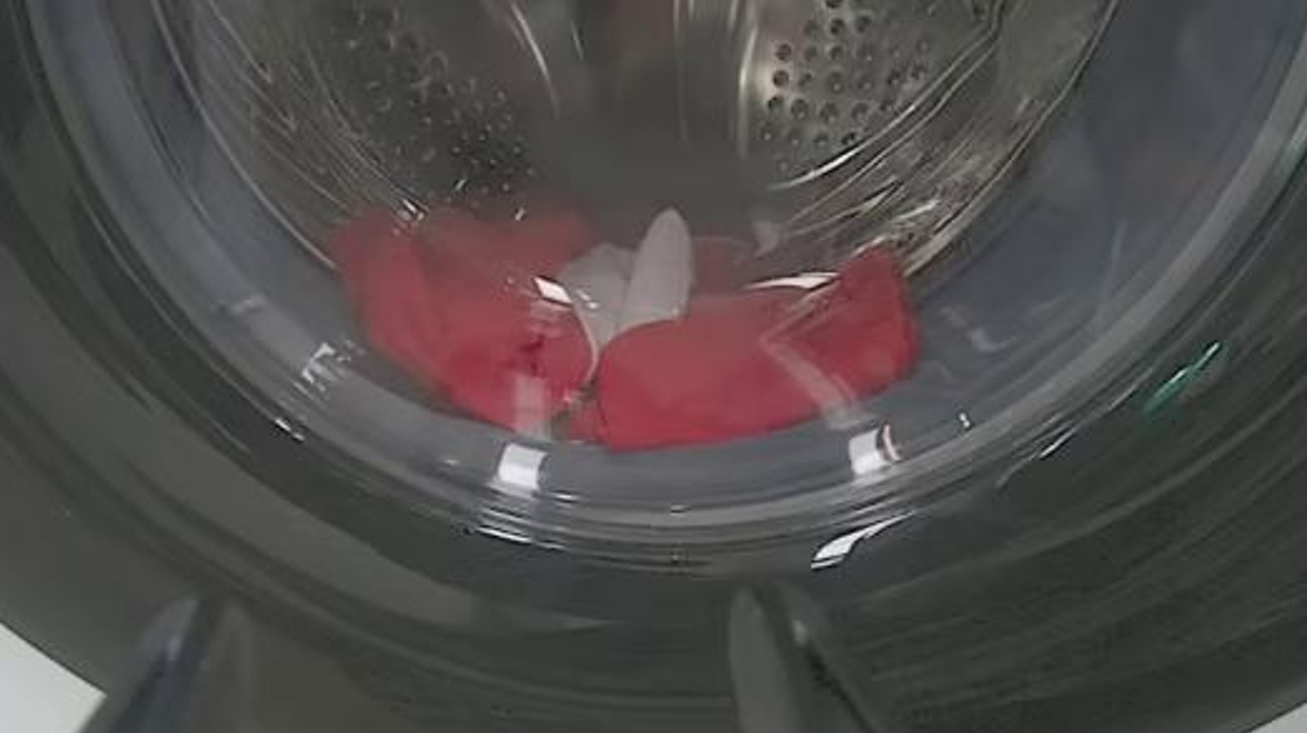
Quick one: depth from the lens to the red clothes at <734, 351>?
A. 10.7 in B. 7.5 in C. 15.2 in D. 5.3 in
C.
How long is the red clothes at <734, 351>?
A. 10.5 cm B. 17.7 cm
A.
